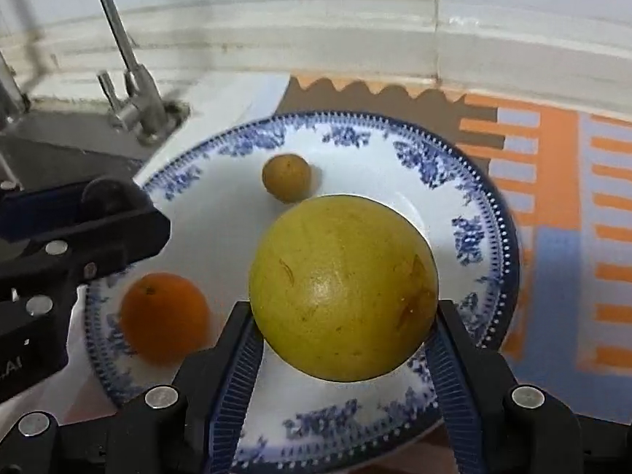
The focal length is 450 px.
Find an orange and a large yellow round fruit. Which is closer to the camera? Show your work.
Orange: pixel (164, 315), depth ≈ 16.8 cm
Large yellow round fruit: pixel (342, 279), depth ≈ 9.5 cm
Compare the depths: 9.5 < 16.8
Closer to the camera: large yellow round fruit
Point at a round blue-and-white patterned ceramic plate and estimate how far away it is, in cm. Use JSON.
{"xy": [302, 427], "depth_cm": 15.1}
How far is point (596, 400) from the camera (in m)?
0.148
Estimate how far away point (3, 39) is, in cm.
49.4
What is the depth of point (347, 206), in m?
0.106
